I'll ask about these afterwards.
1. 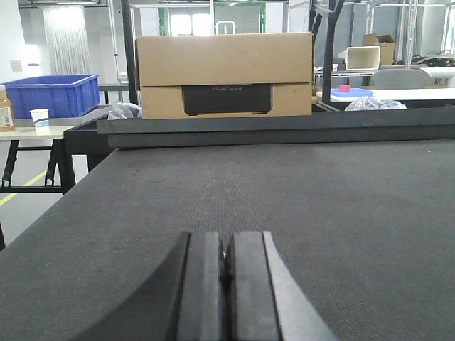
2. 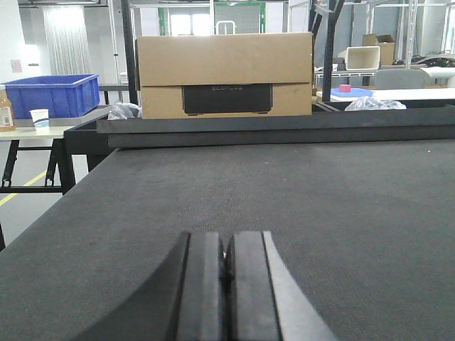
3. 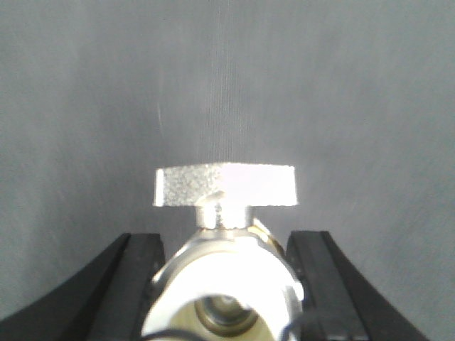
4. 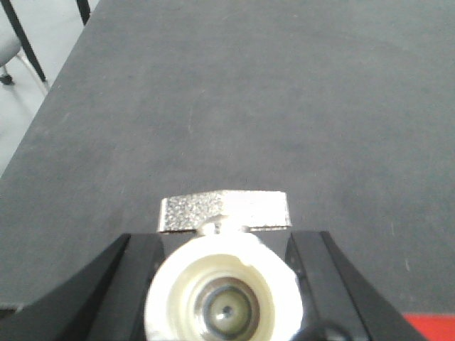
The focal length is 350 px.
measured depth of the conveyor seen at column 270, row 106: 535 mm.
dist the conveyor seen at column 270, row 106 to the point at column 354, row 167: 157 mm.
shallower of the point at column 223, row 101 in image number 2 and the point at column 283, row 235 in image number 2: The point at column 283, row 235 in image number 2.
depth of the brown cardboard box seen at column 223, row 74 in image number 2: 1024 mm.
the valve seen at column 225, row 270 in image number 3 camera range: 92 mm.
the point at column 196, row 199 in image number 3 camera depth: 108 mm.
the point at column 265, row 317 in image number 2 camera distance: 73 mm.
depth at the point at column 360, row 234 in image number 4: 383 mm.
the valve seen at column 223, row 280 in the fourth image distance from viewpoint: 104 mm.
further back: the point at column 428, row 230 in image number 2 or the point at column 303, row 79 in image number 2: The point at column 303, row 79 in image number 2.
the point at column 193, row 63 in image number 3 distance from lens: 352 mm.
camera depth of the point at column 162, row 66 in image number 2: 1013 mm.
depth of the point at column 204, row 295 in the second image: 79 mm.
